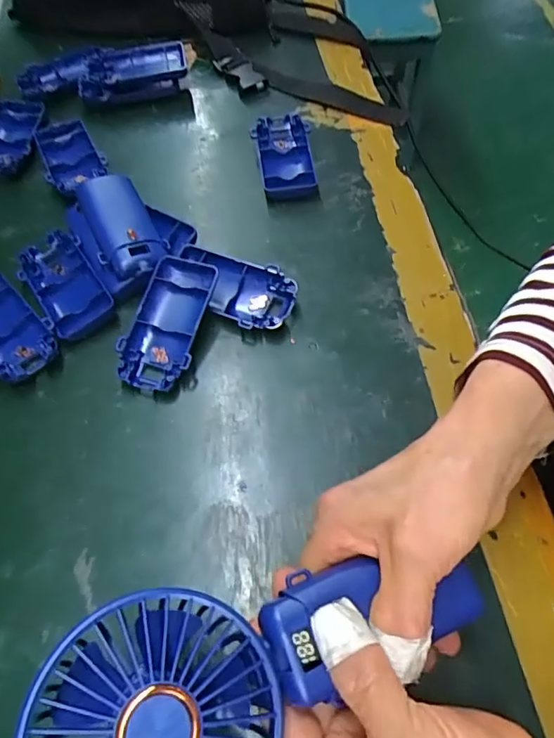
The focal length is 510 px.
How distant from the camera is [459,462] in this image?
0.20m

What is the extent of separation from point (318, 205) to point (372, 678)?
343mm

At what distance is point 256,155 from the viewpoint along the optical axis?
0.45m

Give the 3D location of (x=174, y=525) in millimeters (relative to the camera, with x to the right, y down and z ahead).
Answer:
(-59, 90, 292)

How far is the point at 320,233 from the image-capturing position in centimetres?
40.4

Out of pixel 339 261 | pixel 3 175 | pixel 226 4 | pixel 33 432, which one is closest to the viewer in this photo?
pixel 33 432

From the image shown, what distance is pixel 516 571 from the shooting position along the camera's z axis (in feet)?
0.91

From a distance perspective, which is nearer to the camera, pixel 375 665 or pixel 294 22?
pixel 375 665

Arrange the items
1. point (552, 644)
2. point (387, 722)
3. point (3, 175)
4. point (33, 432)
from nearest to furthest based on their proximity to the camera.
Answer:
point (387, 722)
point (552, 644)
point (33, 432)
point (3, 175)

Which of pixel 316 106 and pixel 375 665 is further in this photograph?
pixel 316 106

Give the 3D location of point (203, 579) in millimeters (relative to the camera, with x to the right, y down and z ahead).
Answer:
(-40, 114, 275)

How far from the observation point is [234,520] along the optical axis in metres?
0.29

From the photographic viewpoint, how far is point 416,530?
19.4 centimetres

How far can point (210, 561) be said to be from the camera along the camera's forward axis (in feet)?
0.92

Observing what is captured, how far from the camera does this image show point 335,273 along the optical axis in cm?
38.1

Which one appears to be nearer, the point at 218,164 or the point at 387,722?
the point at 387,722

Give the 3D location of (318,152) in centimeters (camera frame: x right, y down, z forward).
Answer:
(3.6, -19.1, 45.0)

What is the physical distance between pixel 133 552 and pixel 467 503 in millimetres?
184

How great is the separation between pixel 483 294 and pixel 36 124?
1104 millimetres

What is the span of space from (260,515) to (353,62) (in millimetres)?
470

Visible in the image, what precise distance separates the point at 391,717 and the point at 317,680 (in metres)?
0.04

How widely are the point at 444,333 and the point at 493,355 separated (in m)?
0.10

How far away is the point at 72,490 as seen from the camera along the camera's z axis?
0.30m
